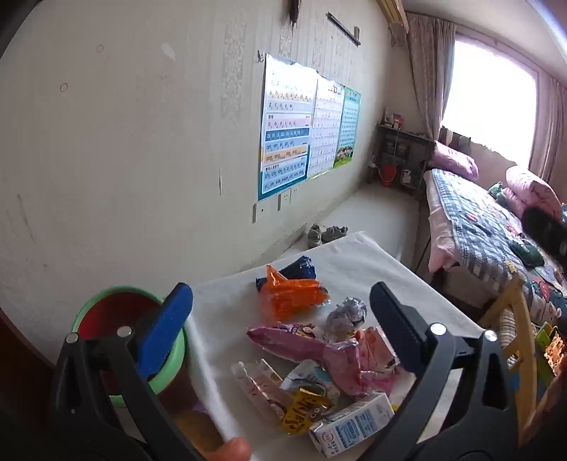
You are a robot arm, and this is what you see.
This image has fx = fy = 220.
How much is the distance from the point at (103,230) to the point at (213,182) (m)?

Around 0.370 m

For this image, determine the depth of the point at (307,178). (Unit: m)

Around 1.186 m

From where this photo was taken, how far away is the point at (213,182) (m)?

Around 0.661 m

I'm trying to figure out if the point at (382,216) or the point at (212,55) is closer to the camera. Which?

The point at (212,55)

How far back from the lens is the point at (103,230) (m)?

Around 0.399 m

